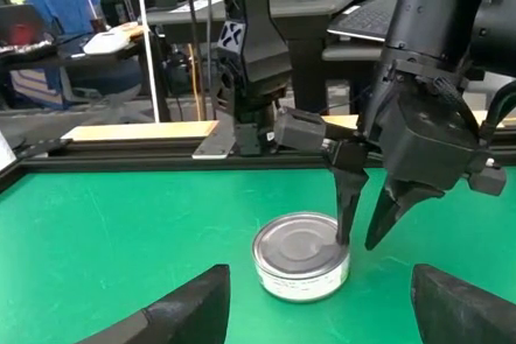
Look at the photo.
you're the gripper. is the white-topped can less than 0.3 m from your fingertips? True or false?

True

